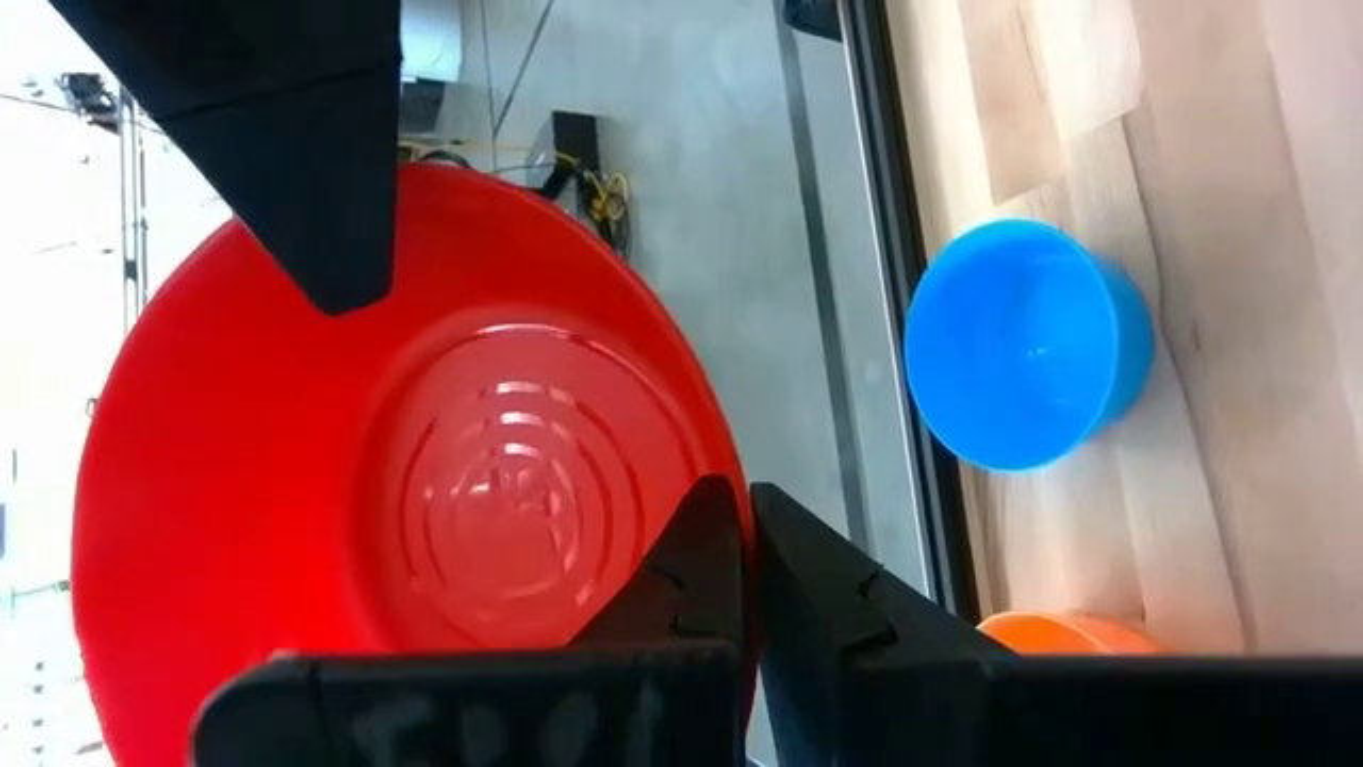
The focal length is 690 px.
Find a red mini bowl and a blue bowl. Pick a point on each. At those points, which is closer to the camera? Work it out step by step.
Red mini bowl: at (386, 480), depth ~ 14.5 cm
Blue bowl: at (1029, 339), depth ~ 35.9 cm
Depths: 14.5 < 35.9
Answer: red mini bowl
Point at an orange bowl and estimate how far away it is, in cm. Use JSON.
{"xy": [1029, 631], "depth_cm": 33.2}
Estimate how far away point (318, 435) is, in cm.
14.1
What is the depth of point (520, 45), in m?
3.997
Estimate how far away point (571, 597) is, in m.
0.139
